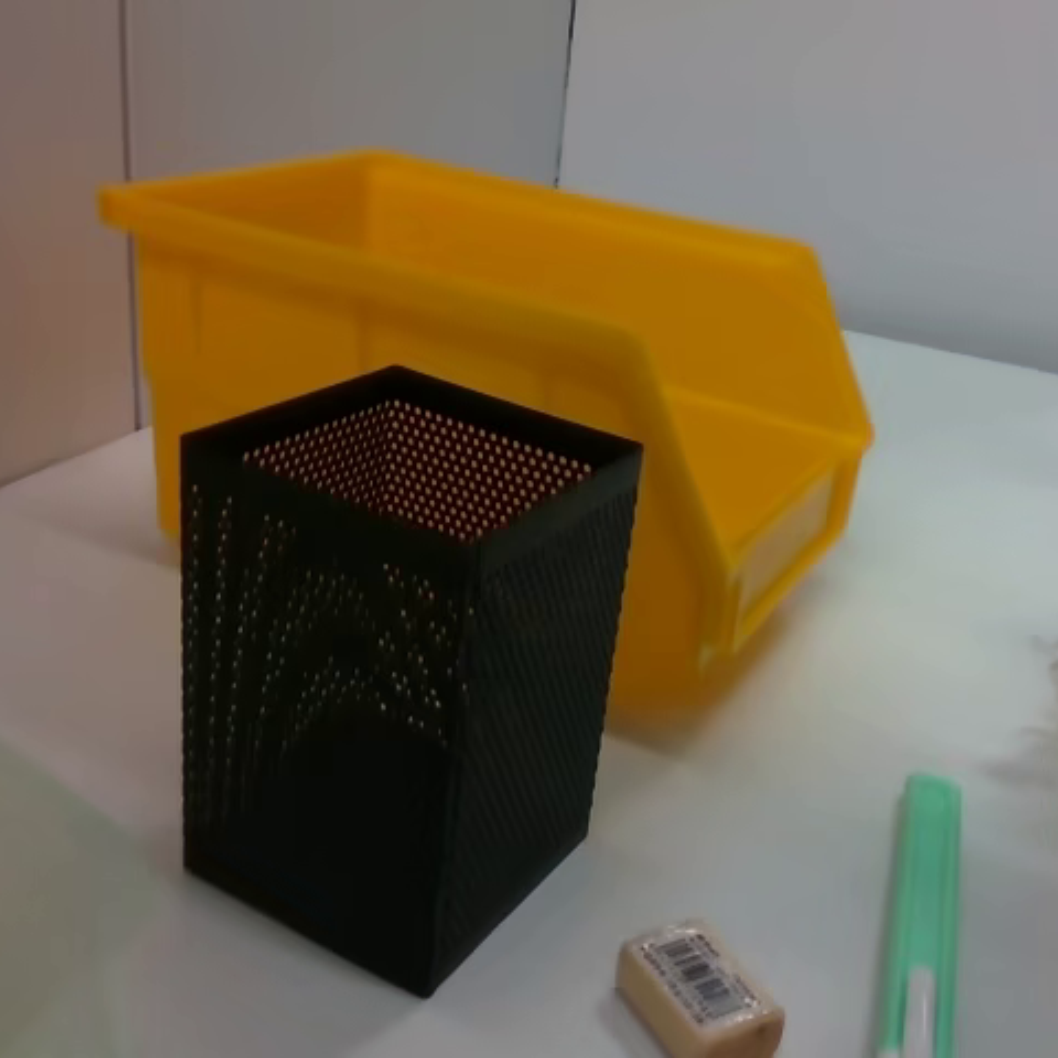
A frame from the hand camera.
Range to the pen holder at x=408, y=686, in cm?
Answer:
around 26.1 cm
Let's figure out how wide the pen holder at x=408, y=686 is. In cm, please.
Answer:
around 9.8 cm
